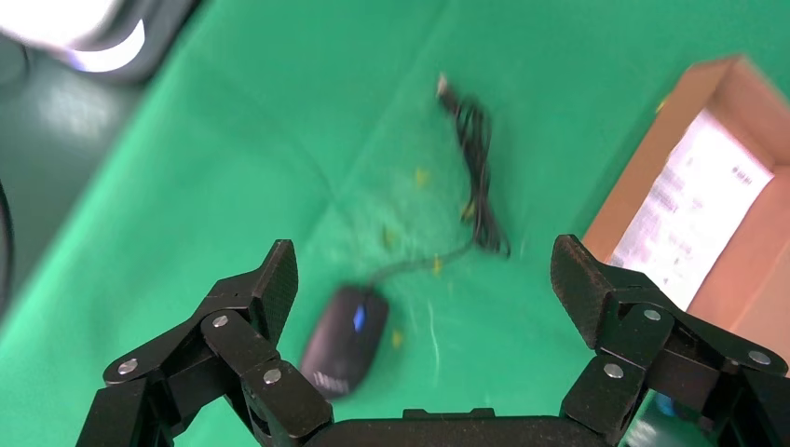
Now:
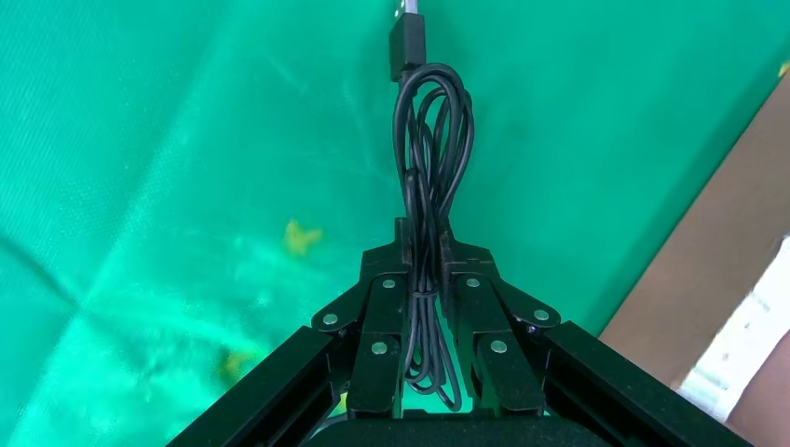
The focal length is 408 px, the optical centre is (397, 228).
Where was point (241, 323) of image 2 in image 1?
[395, 214]
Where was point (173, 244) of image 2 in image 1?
[375, 169]
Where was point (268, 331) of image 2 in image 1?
[406, 221]
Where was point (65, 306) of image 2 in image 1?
[329, 196]
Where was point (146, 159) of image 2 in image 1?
[372, 130]
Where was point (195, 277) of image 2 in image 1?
[380, 187]
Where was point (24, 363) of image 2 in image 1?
[308, 216]
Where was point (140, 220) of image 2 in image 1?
[364, 156]
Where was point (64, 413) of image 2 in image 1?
[316, 246]
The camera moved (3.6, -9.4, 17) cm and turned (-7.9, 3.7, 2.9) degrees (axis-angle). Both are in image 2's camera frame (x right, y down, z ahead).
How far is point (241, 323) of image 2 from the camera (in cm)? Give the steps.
In image 1: (395, 214)
Lens distortion: small
Corrected for the turn = (395, 214) rotated by (7.9, -3.7, -2.9) degrees = (366, 158)
Disparity in y = 158 - 323 = -165 px
Pixels from centre = 158 - 228 = -70 px
Depth = (focal length * move down - pixels from centre * move ahead) / disparity = (408 * (-9.4) - (-70) * 17) / (-165) = (-3835.2 - (-1190)) / (-165) = -2645.2 / (-165) = 16.0 cm
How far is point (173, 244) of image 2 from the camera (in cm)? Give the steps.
In image 1: (375, 169)
Lens distortion: small
Corrected for the turn = (375, 169) rotated by (7.9, -3.7, -2.9) degrees = (343, 111)
Disparity in x = 343 - 173 = 170 px
Pixels from centre = 343 - 397 = -54 px
Depth = (focal length * move right - pixels from centre * move ahead) / disparity = (408 * 3.6 - (-54) * 17) / 170 = (1468.8 - (-918)) / 170 = 2386.8 / 170 = 14.0 cm
